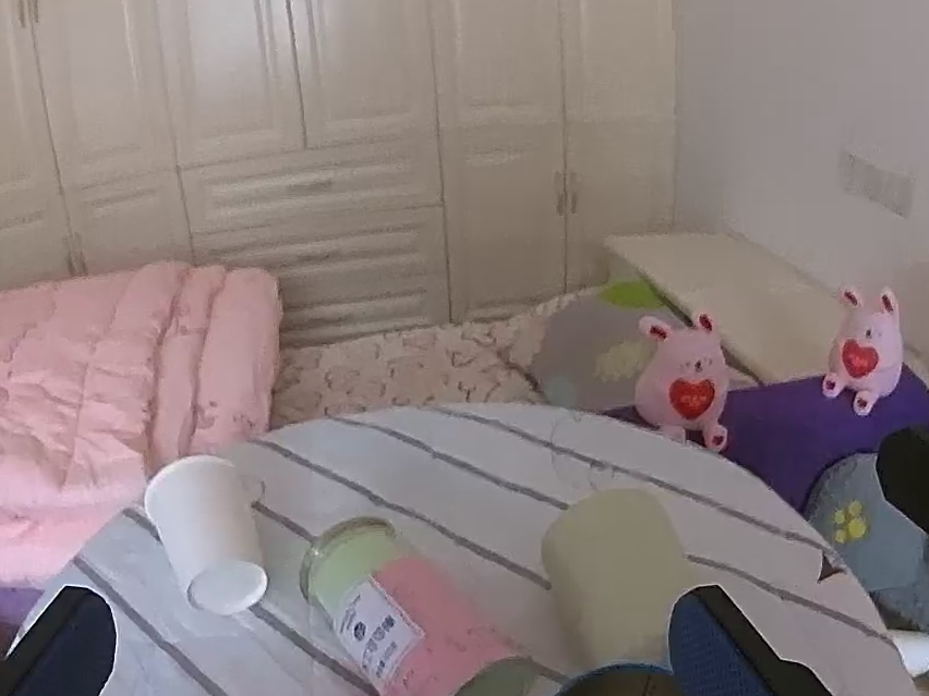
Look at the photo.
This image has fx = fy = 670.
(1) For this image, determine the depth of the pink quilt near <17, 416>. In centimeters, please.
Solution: 98.0 cm.
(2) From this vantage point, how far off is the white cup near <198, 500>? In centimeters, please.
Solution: 40.5 cm.
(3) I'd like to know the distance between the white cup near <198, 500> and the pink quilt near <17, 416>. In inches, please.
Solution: 29.6 in.
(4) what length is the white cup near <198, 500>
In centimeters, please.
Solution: 10.4 cm.
